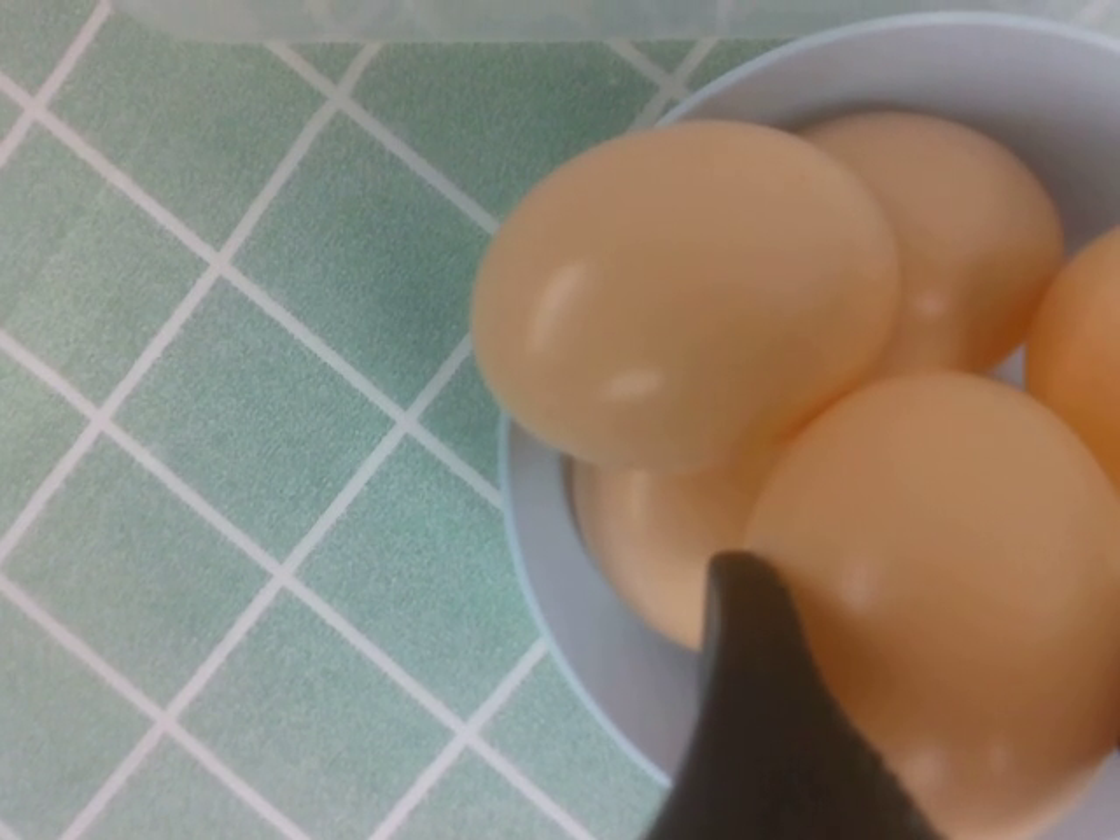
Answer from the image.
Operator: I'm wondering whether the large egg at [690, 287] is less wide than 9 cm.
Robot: Yes
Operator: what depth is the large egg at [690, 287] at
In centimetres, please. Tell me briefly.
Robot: 12.3 cm.
